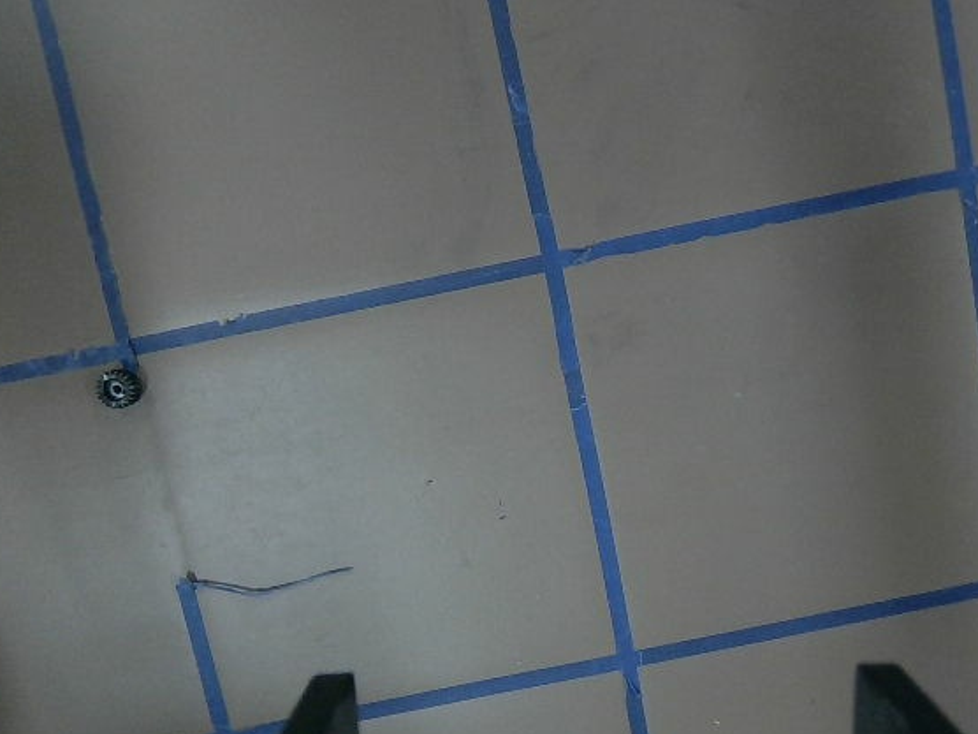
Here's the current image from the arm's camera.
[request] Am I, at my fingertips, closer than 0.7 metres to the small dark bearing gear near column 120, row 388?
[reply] Yes.
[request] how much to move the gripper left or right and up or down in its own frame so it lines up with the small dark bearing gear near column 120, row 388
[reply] Left: 0.249 metres and up: 0.027 metres.
